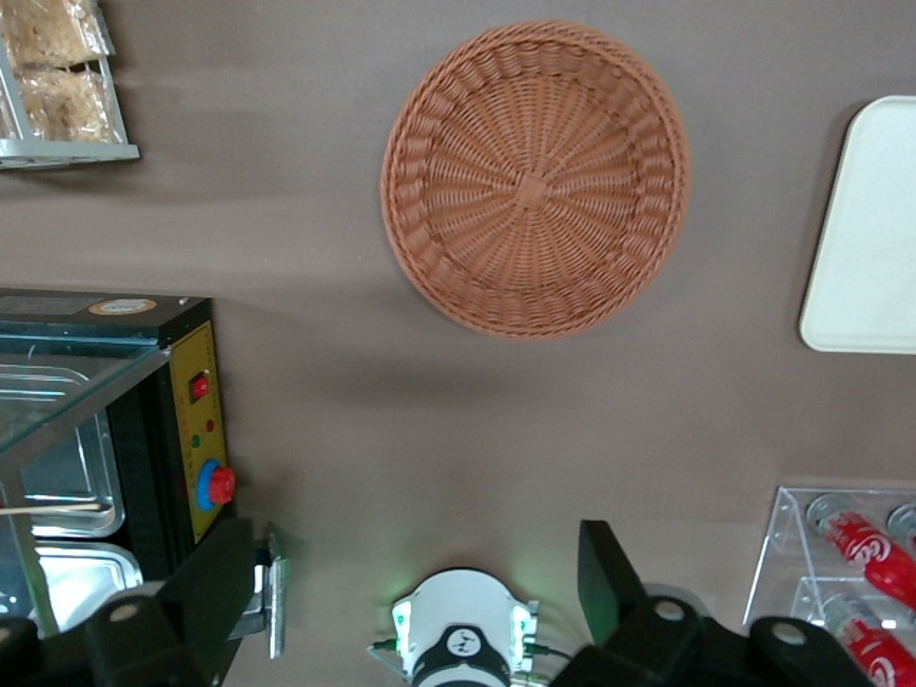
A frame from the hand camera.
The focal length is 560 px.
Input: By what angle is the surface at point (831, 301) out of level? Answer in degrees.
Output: 1°.
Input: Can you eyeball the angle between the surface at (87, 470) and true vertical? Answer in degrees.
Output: 81°.
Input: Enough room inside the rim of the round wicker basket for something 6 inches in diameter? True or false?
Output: True.
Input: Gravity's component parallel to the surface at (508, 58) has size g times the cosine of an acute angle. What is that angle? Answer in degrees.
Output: 32°.
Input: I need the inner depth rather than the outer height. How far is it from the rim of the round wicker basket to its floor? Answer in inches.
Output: 2 inches.
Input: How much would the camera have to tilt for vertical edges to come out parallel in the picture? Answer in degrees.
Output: 71°.
